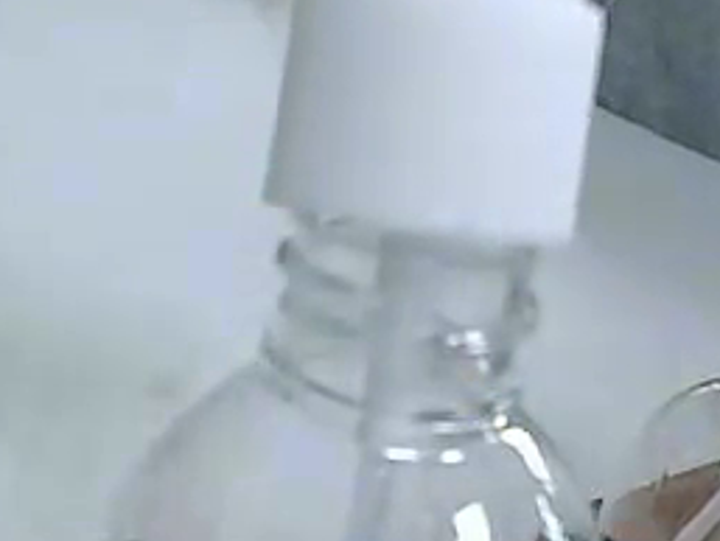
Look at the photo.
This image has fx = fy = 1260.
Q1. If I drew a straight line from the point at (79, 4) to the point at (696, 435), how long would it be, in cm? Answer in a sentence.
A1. A straight line from the point at (79, 4) to the point at (696, 435) would be 42.5 cm long.

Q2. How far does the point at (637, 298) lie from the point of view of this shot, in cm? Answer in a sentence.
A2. The estimated depth of the point at (637, 298) from the camera is 41.2 cm.

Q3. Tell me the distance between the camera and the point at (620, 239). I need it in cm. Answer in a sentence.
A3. The z-distance from the camera to the point at (620, 239) is 44.4 cm.

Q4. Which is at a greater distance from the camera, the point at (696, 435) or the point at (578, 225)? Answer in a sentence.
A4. Of the pair the point at (696, 435) and the point at (578, 225), the one farther out is the point at (578, 225).

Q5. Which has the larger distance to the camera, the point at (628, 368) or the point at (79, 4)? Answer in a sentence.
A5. Comparing how far the point at (628, 368) and the point at (79, 4) are from the camera, the farther is the point at (79, 4).

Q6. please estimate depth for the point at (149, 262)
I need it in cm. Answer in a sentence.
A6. Looking through the camera, the point at (149, 262) is about 38.3 cm away.

